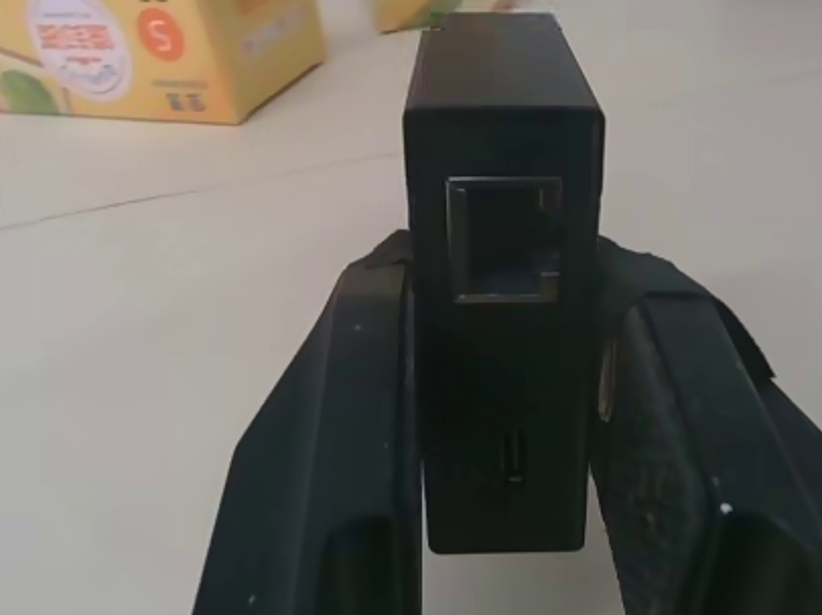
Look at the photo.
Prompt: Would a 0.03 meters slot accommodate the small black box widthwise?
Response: yep

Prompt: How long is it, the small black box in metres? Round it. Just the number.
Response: 0.07

